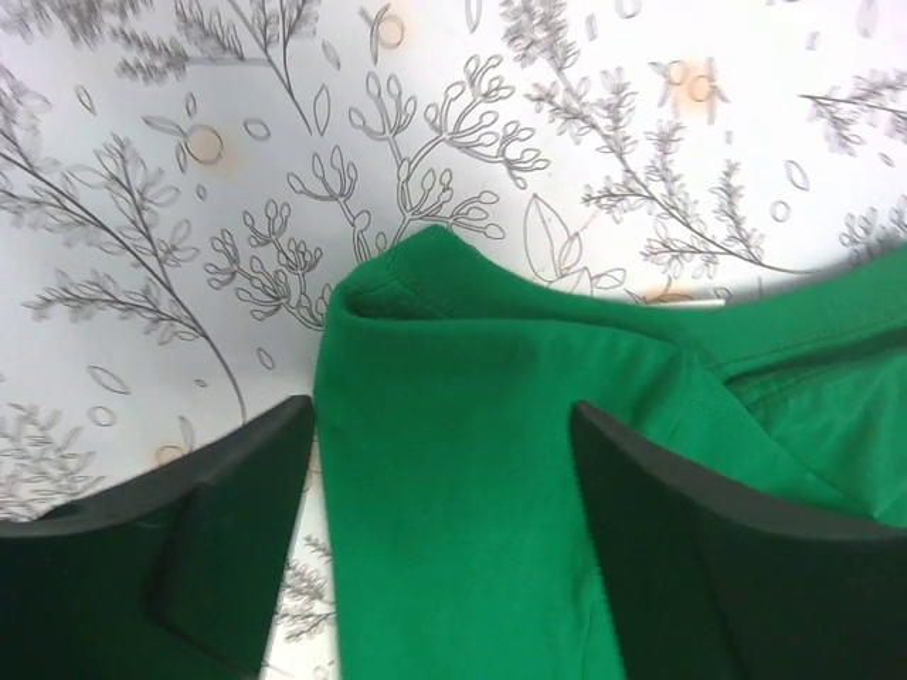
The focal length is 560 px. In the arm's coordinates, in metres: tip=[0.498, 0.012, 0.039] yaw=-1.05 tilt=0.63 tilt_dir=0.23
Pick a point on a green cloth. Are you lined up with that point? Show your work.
Green cloth: pixel (455, 364)
Where the gripper would land if lowered straight down: (426, 391)
Gap right in the picture ≈ 0.008 m
Gap up in the picture ≈ 0.008 m
Picture right, in the arm's axes = (cos(yaw), sin(yaw)) = (cos(-1.05), sin(-1.05)) = (0.498, -0.867)
Picture up, in the arm's axes = (-sin(yaw), cos(yaw)) = (0.867, 0.498)
Move = gap right × picture right + gap up × picture up = 0.008 × (0.498, -0.867) + 0.008 × (0.867, 0.498) = (0.011, -0.003) m
New position = tip + move = (0.498, 0.012) + (0.011, -0.003) = (0.509, 0.009) m
Length of the move = √(0.011² + (-0.003)²) = 0.011 m
Lined up (within 0.02 m)? 0.011 < 0.02, so yes
